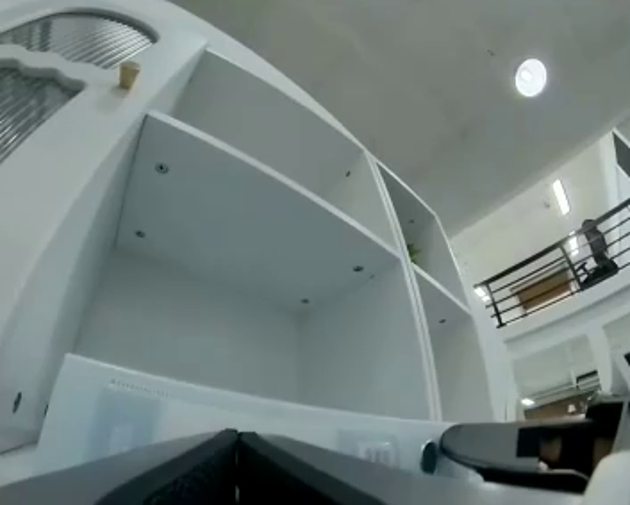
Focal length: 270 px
The range from the camera to pixel column 104, row 154 is 0.149 meters.
Relative to the camera, pixel column 300, row 382 sits at a depth of 0.459 meters.
From pixel column 300, row 382 to pixel column 439, row 157 it is 4.324 meters.
